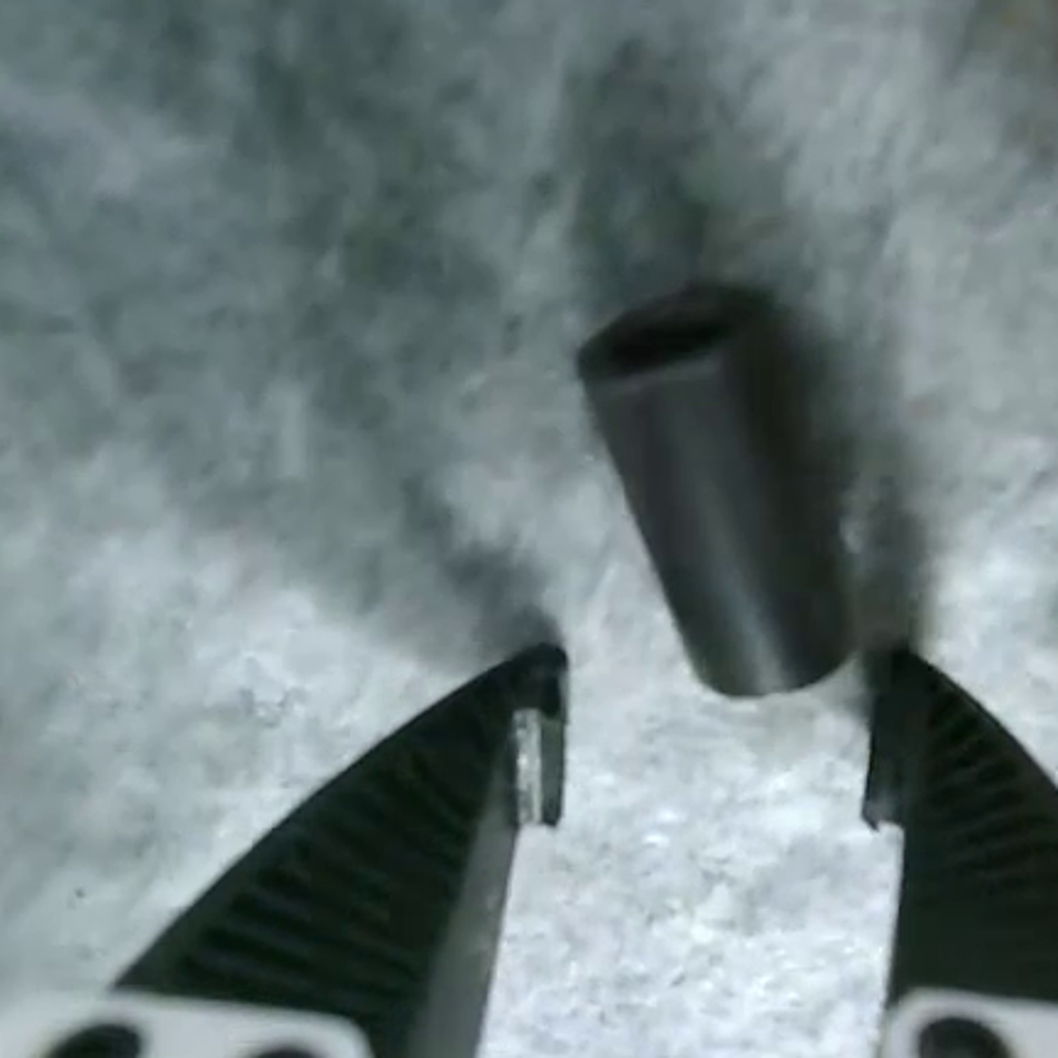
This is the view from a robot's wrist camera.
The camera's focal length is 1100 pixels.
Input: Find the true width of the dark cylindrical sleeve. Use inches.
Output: 0.6 inches
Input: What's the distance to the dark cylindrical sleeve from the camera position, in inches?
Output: 3.6 inches
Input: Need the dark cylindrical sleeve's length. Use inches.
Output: 1.4 inches
